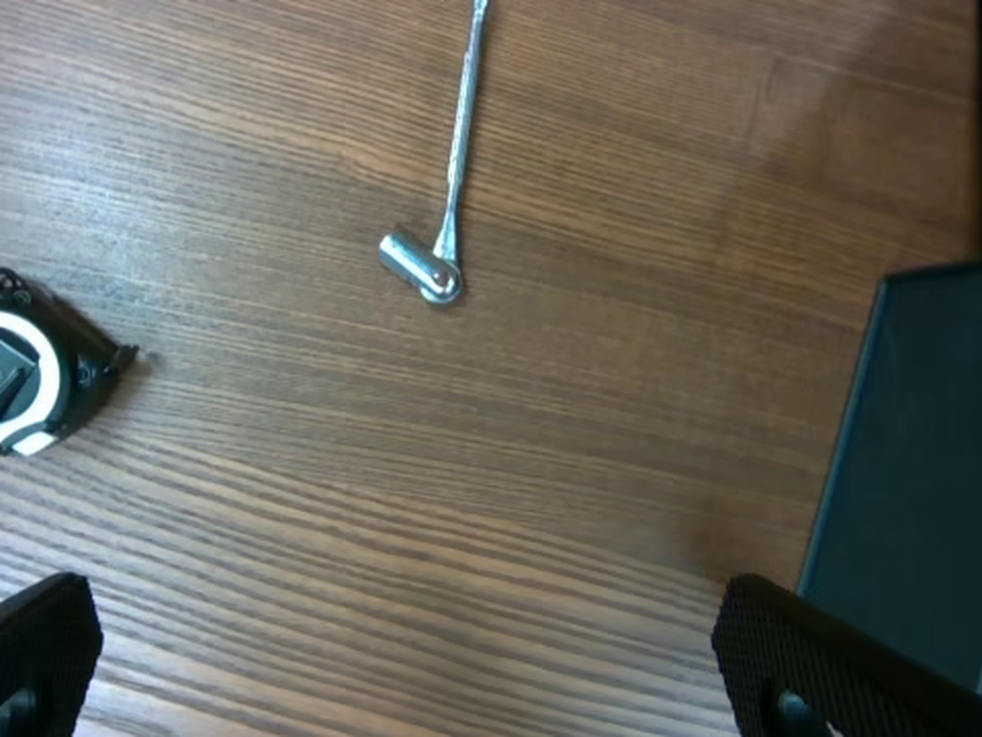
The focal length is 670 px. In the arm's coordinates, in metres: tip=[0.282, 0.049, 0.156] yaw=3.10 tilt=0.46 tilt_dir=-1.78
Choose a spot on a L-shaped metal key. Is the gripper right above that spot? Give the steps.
L-shaped metal key: pixel (459, 142)
Spot straight below the gripper: (374, 452)
Error right in the image ≈ 0.033 m
Error up in the image ≈ 0.124 m
Image right, in the arm's axes = (cos(yaw), sin(yaw)) = (cos(3.10), sin(3.10)) = (-0.999, 0.042)
Image up, in the arm's axes = (-sin(yaw), cos(yaw)) = (-0.042, -0.999)
Move = error right × image right + error up × image up = 0.033 × (-0.999, 0.042) + 0.124 × (-0.042, -0.999) = (-0.038, -0.122) m
New position = tip + move = (0.282, 0.049) + (-0.038, -0.122) = (0.244, -0.073) m
Distance to move = √((-0.038)² + (-0.122)²) = 0.128 m
Lined up (within 0.02 m)? 0.128 ≥ 0.02, so no
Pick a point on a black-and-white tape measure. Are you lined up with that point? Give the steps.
Black-and-white tape measure: pixel (5, 379)
Spot straight below the gripper: (374, 452)
Error right in the image ≈ -0.125 m
Error up in the image ≈ 0.030 m
Image right, in the arm's axes = (cos(yaw), sin(yaw)) = (cos(3.10), sin(3.10)) = (-0.999, 0.042)
Image up, in the arm's axes = (-sin(yaw), cos(yaw)) = (-0.042, -0.999)
Move = error right × image right + error up × image up = -0.125 × (-0.999, 0.042) + 0.030 × (-0.042, -0.999) = (0.124, -0.035) m
New position = tip + move = (0.282, 0.049) + (0.124, -0.035) = (0.406, 0.014) m
Distance to move = √(0.124² + (-0.035)²) = 0.129 m
Lined up (within 0.02 m)? 0.129 ≥ 0.02, so no
